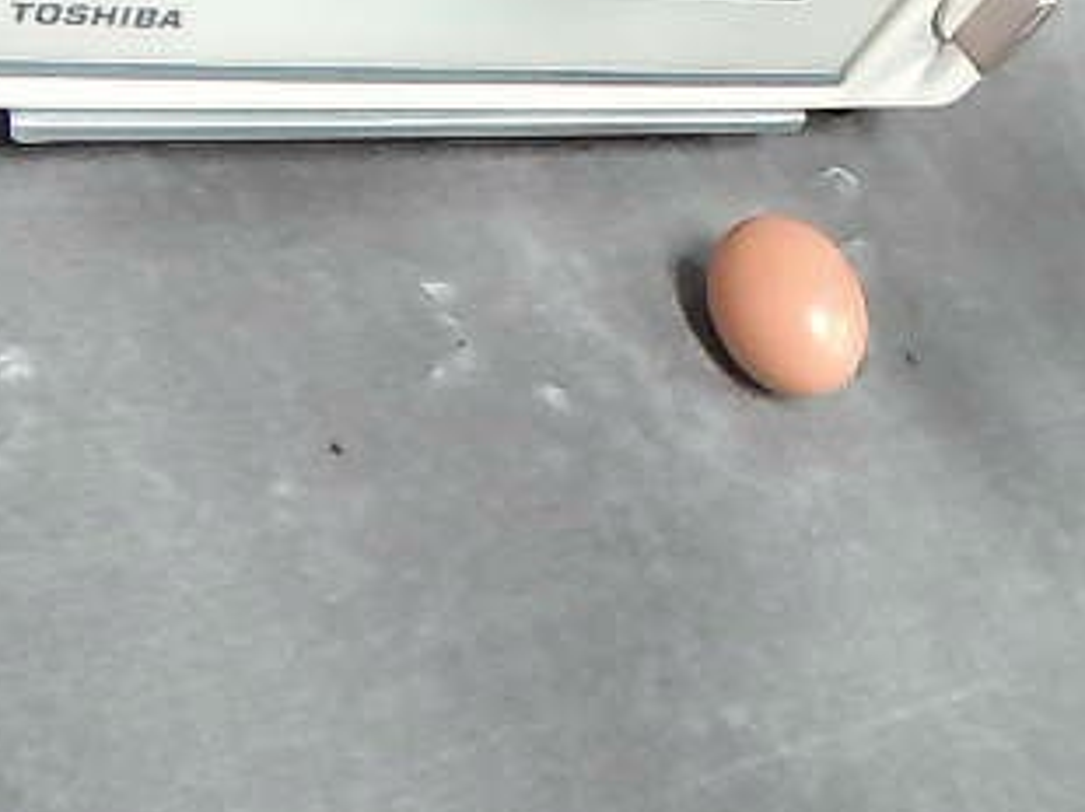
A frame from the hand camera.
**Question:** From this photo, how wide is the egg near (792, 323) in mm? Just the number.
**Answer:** 47

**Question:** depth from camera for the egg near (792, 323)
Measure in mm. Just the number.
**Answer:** 466

